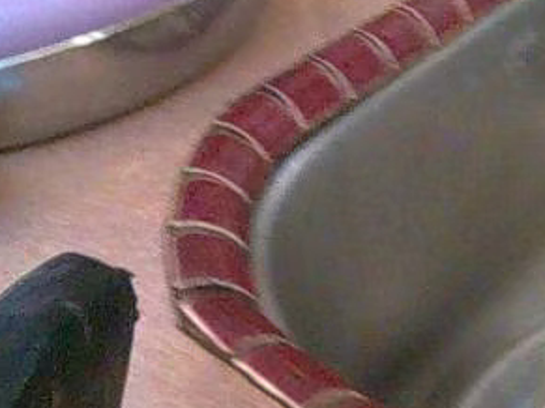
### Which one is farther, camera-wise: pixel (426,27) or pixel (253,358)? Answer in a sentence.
In terms of distance to the camera, between pixel (426,27) and pixel (253,358) the larger belongs to pixel (426,27).

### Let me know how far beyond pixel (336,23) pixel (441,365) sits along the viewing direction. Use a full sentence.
The distance from the camera to pixel (441,365) minus the distance to pixel (336,23) comes out to 4.1 centimetres.

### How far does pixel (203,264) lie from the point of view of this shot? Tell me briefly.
The range from the camera to pixel (203,264) is 15.4 centimetres.

